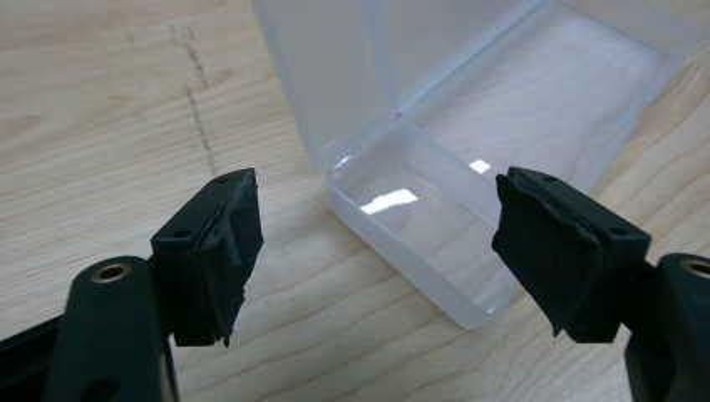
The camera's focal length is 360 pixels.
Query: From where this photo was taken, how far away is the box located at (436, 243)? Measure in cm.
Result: 13.9 cm.
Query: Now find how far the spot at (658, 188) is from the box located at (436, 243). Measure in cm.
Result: 10.9 cm.
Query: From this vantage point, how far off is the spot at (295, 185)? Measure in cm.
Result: 14.7 cm.
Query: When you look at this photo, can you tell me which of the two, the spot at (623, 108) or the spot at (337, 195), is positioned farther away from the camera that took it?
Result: The spot at (623, 108).
